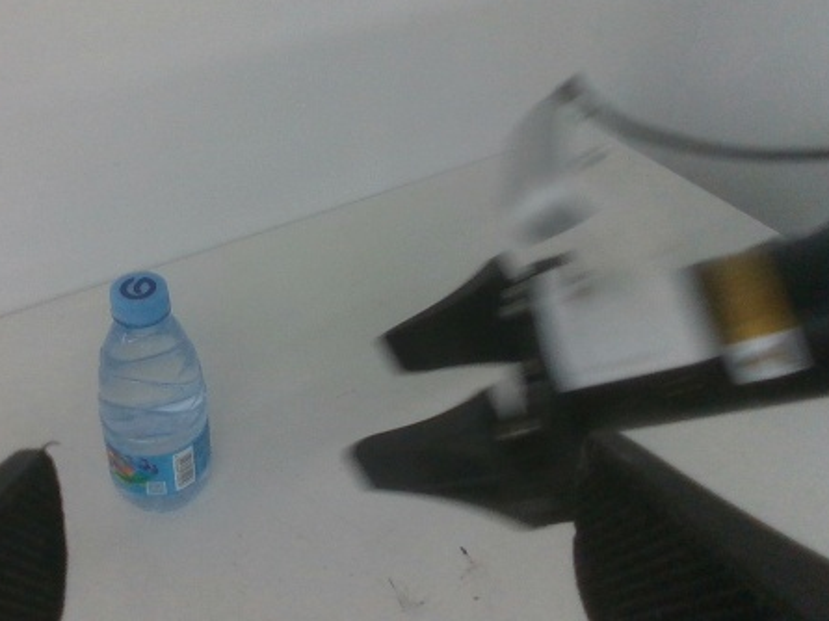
> How far in the gripper's pointing direction does the bottle near column 153, row 408 lie beyond the fingertips? Tell me briefly.
Roughly 316 mm.
> Does the bottle near column 153, row 408 sit on the left-hand side of the gripper in this picture?
Yes.
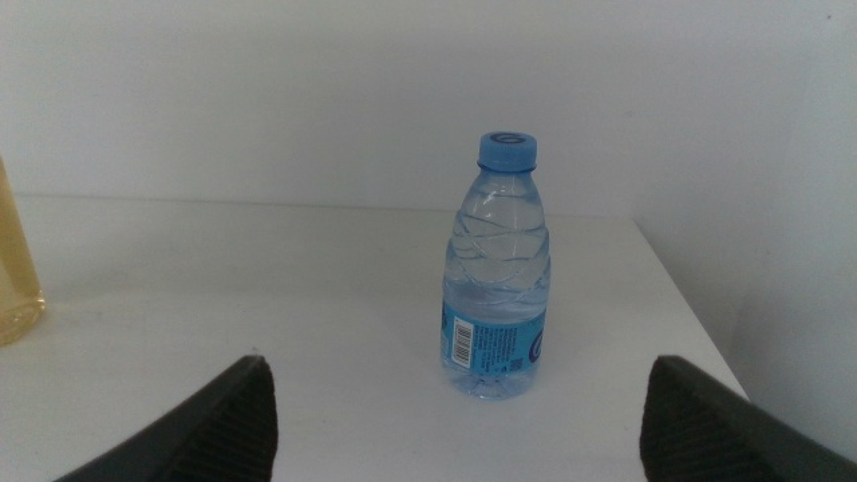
> How far in the gripper's pointing direction does the yellow tea bottle near column 22, row 301 lie beyond the fingertips? Tell me briefly.
Roughly 284 mm.
> Does the yellow tea bottle near column 22, row 301 sit on the left-hand side of the gripper in this picture?
Yes.
